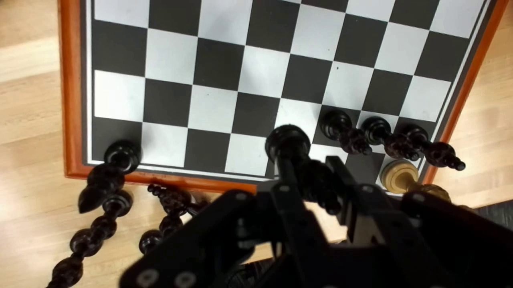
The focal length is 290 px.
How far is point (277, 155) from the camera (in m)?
0.19
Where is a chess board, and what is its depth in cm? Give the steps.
Location: (212, 104)
Edge pixels: (81, 92), (459, 92)
Apparent span = 459 − 81 = 378 px
Physical span ≈ 34.5 cm
Depth = focal length × physical span ÷ apparent span = 290 × 34.5 ÷ 378 = 26.5 cm
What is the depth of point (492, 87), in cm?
30.4
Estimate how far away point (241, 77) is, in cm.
25.7
